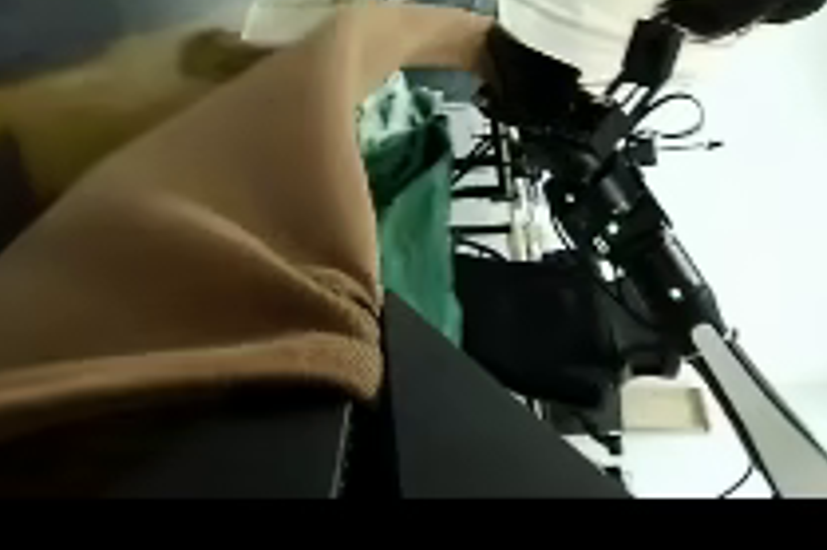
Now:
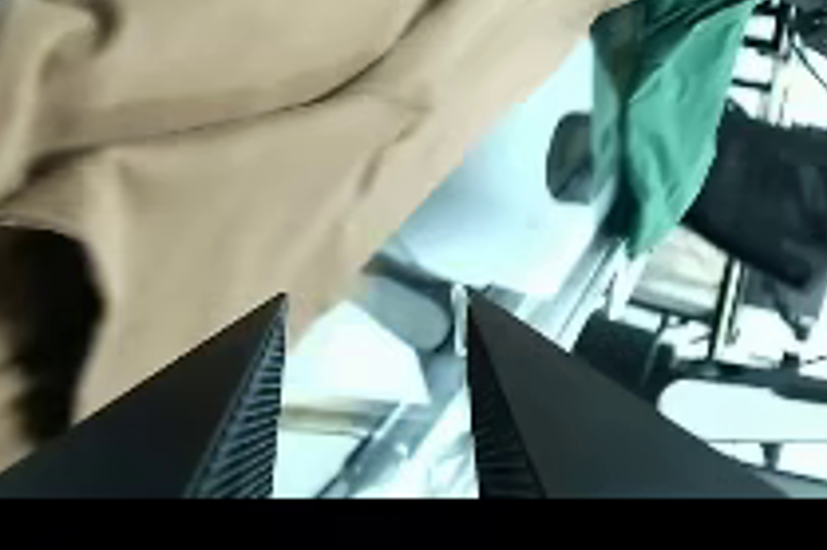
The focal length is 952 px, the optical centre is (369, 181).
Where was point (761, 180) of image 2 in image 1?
[527, 316]
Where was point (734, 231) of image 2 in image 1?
[520, 371]
